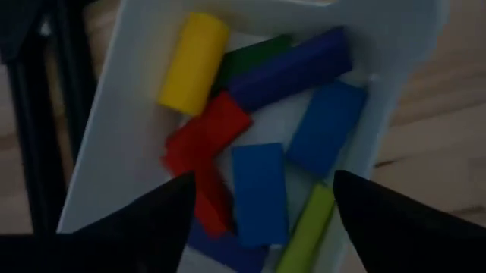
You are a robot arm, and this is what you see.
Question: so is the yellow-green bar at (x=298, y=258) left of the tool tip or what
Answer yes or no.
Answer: no

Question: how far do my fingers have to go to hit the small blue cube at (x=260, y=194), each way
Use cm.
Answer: left by 0.1 centimetres, then down by 2.1 centimetres, then forward by 2.2 centimetres

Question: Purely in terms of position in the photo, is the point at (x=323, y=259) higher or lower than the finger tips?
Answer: lower

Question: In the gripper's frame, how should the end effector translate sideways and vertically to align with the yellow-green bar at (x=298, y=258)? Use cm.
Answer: right by 2.4 centimetres, then down by 6.9 centimetres

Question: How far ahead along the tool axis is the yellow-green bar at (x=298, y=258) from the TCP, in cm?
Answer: 2.3 centimetres

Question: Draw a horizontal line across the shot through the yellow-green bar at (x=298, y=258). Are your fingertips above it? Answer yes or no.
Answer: yes

